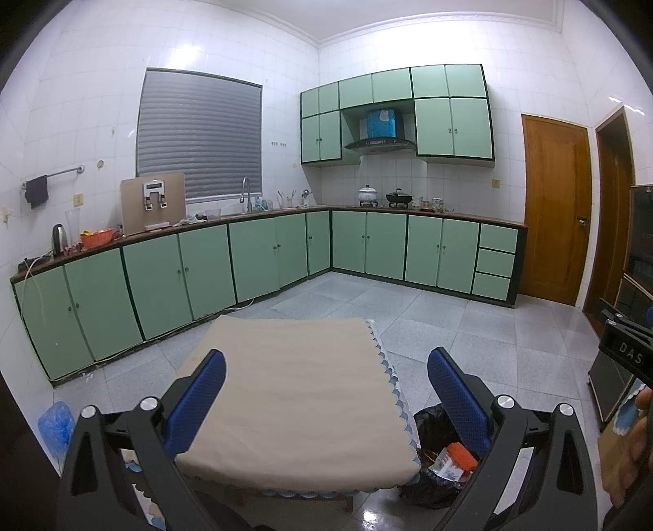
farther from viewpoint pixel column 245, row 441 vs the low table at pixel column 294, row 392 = the low table at pixel column 294, row 392
